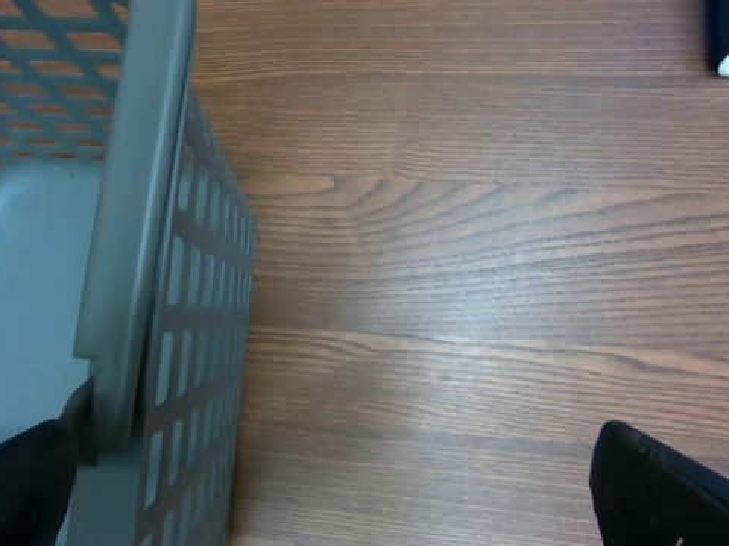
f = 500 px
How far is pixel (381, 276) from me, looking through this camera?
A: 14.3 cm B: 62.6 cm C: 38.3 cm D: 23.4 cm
C: 38.3 cm
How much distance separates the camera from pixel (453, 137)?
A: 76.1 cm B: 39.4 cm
B: 39.4 cm
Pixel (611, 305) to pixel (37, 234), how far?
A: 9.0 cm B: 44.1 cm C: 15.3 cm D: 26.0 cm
B: 44.1 cm
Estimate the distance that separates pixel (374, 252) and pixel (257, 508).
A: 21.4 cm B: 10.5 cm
A: 21.4 cm
